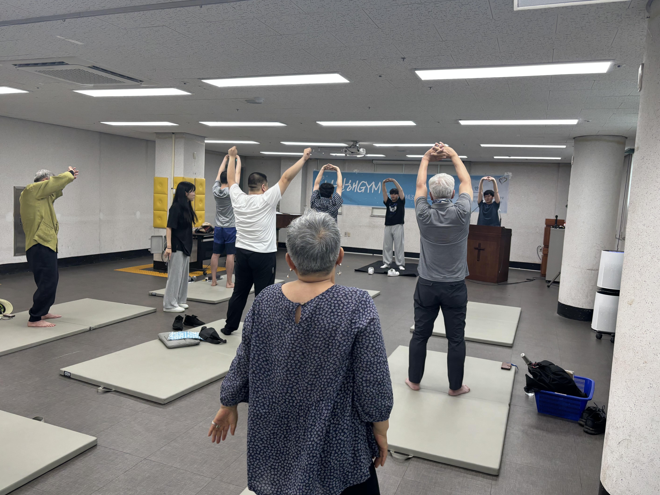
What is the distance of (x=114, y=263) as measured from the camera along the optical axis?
930 centimetres

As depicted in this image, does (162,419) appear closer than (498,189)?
Yes

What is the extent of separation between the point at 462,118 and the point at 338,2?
3.54 m

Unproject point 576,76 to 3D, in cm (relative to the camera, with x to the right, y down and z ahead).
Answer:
(184, -128, 348)

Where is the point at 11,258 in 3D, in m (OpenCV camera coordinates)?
(-5.27, 0.18, 7.72)

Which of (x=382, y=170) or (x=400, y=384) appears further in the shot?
(x=382, y=170)

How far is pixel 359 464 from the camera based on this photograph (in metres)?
1.43

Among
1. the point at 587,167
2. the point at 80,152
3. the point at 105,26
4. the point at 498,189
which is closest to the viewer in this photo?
the point at 105,26

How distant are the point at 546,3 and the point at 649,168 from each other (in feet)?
2.80

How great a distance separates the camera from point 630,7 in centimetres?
226

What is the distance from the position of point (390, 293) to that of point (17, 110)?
20.2 feet

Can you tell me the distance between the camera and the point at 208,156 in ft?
40.1

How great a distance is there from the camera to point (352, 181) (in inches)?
511

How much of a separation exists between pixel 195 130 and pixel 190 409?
237 inches

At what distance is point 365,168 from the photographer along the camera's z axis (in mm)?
12736

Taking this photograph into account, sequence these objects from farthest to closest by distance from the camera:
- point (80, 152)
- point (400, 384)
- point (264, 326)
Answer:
point (80, 152), point (400, 384), point (264, 326)

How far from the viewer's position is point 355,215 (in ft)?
42.9

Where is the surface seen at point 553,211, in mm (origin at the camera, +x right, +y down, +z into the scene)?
(5406, -870, 11246)

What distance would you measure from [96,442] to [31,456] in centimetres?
31

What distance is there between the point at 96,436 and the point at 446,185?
2.64 m

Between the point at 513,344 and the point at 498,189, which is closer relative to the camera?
the point at 513,344

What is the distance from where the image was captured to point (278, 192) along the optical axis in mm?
4001

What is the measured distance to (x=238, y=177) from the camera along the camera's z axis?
161 inches
